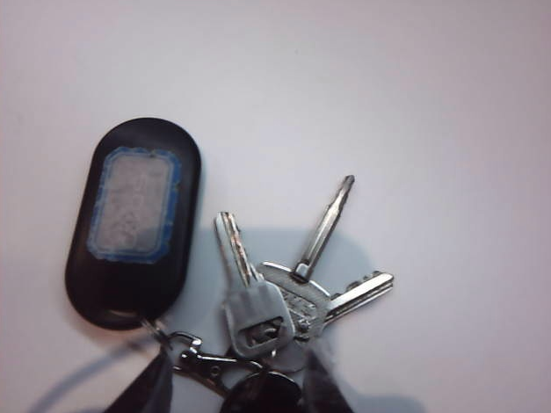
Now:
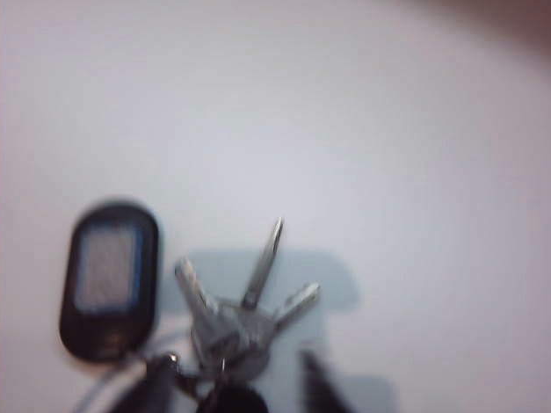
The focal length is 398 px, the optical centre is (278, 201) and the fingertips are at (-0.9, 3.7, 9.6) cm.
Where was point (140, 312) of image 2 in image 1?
[169, 267]
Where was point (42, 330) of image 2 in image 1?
[46, 275]
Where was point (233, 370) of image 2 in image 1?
[270, 362]
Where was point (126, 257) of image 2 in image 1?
[159, 190]
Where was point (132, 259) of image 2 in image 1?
[166, 195]
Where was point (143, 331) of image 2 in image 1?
[170, 294]
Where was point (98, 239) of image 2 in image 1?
[126, 162]
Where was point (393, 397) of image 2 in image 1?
out of view
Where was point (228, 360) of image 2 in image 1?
[265, 349]
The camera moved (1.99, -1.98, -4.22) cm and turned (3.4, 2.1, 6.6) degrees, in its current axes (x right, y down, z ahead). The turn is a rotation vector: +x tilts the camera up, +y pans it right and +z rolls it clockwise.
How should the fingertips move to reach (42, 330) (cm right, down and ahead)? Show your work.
Match in image 1: (46, 275)
Lens distortion: small
Corrected for the turn = (46, 275) rotated by (-3.4, -2.1, -6.6) degrees = (34, 330)
Disparity in x = 34 - 42 = -8 px, too small to triangulate
Depth ≈ 16.0 cm
Right of the camera = (x - centre x) * depth / focal length = (42 - 278) * 16.0 / 398 = -9.5 cm
Down from the camera = (y - centre y) * depth / focal length = (330 - 201) * 16.0 / 398 = 5.2 cm
Offset = (right, down, depth) - fingertips = (-9.5, 5.2, 16.0) - (-0.9, 3.7, 9.6) = (-8.6, 1.5, 6.4) cm
Between the fingers? no
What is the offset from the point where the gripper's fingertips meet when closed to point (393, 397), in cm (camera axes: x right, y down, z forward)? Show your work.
Match in image 1: out of view, so can't triangulate
Depth ≈ 16.6 cm
Right of the camera = (x - centre x) * depth / focal length = (393 - 278) * 16.6 / 398 = 4.8 cm
Down from the camera = (y - centre y) * depth / focal length = (397 - 201) * 16.6 / 398 = 8.2 cm
Offset = (right, down, depth) - fingertips = (4.8, 8.2, 16.6) - (-0.9, 3.7, 9.6) = (5.7, 4.5, 7.0) cm
Between the fingers? no
